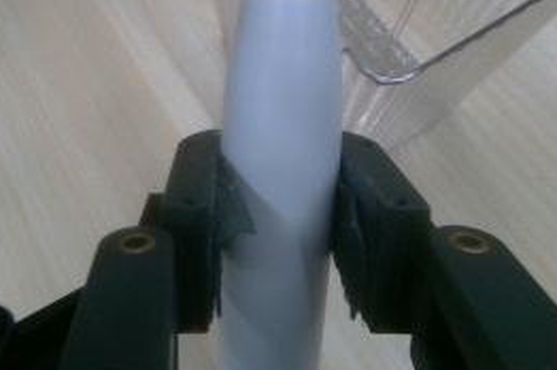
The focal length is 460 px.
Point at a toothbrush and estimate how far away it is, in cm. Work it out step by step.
Pixel: (279, 141)
Opposite edges: (222, 136), (341, 136)
Size in the image = 341 − 222 = 119 px
True size ≈ 2.3 cm
Depth = focal length × true size ÷ size in the image = 460 × 2.3 ÷ 119 = 8.9 cm
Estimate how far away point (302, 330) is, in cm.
9.4
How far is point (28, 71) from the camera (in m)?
0.24
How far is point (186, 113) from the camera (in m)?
0.23
